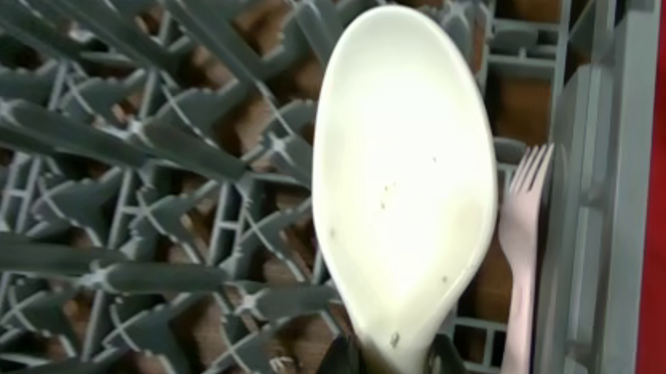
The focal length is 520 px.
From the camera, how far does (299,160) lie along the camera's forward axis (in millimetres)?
176

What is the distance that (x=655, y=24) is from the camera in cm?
14.2

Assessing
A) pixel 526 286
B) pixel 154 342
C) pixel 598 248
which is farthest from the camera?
pixel 154 342

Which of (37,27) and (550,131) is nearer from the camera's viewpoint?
(550,131)

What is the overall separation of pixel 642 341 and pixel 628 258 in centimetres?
10.8

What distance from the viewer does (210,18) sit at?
210mm

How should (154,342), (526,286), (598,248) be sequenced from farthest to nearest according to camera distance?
1. (154,342)
2. (526,286)
3. (598,248)

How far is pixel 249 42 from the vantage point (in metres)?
0.280

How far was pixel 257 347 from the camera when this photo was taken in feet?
0.773

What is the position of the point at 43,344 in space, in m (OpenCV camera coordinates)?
(-0.137, 0.075, 0.266)

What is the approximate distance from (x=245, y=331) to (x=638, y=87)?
7.28 inches

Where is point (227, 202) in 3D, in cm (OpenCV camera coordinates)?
(-4.9, 0.7, 25.4)

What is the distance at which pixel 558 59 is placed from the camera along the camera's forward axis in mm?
230

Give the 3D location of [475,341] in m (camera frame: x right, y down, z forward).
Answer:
(0.063, 0.068, 0.223)

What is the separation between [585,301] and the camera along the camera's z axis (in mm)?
161

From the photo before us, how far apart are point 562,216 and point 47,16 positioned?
265 mm

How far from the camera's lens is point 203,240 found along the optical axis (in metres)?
0.263

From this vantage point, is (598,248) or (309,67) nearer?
(598,248)

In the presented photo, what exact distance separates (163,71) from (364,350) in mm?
222

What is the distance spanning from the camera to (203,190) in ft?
0.851

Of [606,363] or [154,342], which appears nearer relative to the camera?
[606,363]

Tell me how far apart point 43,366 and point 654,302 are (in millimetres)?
270
